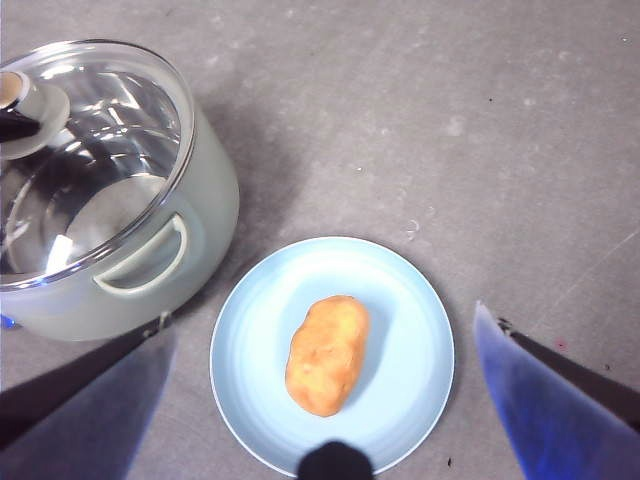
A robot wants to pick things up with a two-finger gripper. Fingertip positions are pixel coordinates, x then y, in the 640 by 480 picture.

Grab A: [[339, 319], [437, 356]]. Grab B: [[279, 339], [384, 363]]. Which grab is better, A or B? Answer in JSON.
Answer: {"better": "B", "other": "finger_hits_object"}

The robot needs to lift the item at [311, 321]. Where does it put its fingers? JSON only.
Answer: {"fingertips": [[283, 344], [377, 367]]}

